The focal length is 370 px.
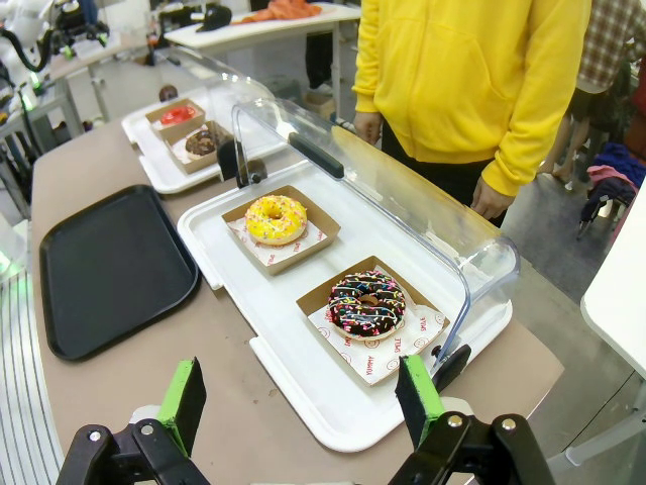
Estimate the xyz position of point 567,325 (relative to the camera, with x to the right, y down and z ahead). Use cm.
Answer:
(102.9, 29.5, 125.4)

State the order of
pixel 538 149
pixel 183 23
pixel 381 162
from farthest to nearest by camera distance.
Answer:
1. pixel 183 23
2. pixel 538 149
3. pixel 381 162

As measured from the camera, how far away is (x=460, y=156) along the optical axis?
666mm

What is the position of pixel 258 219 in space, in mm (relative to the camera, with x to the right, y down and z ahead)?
(-86, -50, 536)

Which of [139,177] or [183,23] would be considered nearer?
[139,177]

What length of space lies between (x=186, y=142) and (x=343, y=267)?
48.3 centimetres

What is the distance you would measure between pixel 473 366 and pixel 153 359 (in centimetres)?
41.5

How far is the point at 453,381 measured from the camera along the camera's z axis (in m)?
0.40

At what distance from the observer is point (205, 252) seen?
0.56 meters

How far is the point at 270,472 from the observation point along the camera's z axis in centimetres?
34.1

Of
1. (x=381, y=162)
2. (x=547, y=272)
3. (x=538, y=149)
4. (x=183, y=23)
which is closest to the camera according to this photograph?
(x=381, y=162)

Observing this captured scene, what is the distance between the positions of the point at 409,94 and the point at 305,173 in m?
0.25

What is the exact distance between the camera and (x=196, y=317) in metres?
0.49

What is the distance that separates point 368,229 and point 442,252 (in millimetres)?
274

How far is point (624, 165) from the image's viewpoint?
55.13 inches

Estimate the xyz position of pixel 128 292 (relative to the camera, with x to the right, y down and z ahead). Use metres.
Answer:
(-0.293, 0.060, 0.519)

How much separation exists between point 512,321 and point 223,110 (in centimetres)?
55.4

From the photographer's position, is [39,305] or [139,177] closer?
[39,305]

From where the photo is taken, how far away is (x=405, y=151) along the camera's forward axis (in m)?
0.75

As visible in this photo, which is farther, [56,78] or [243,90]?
[56,78]

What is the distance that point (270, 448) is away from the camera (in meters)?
0.36

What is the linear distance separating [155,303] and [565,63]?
2.421ft

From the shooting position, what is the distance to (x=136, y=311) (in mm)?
496
